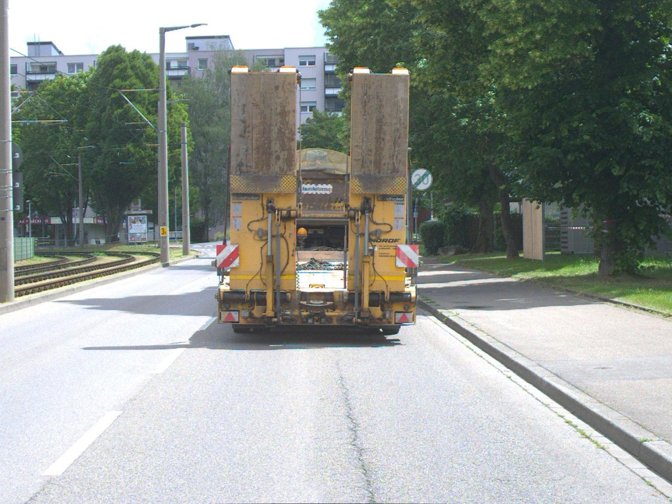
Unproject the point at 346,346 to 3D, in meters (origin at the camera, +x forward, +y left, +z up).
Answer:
(18.26, -0.13, -1.19)

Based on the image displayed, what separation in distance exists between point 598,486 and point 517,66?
2071 centimetres

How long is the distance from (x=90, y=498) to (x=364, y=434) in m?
3.04

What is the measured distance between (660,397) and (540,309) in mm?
11640

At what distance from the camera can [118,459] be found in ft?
31.3

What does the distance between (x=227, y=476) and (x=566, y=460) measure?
2299mm

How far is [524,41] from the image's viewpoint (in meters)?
28.0

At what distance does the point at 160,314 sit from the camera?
957 inches

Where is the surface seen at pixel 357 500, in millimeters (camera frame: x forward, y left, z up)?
(8186, -122, -1400)

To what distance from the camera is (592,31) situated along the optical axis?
2796 cm

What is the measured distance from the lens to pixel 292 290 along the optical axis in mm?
17716

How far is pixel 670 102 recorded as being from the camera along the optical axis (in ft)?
97.3

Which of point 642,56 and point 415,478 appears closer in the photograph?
point 415,478

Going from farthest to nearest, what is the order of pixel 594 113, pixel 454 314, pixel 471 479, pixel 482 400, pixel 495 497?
pixel 594 113, pixel 454 314, pixel 482 400, pixel 471 479, pixel 495 497

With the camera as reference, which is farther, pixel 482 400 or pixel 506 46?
pixel 506 46

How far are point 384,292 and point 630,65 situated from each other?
14.4 metres

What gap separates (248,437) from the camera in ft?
34.1

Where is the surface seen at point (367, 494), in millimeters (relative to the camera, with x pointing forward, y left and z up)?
(8212, -177, -1375)

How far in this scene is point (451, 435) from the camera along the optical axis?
10.6 meters

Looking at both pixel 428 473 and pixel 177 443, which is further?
pixel 177 443

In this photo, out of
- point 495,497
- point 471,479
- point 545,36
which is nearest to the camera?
point 495,497

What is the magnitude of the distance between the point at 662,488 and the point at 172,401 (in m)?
5.14

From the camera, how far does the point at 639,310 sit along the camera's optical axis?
2233cm
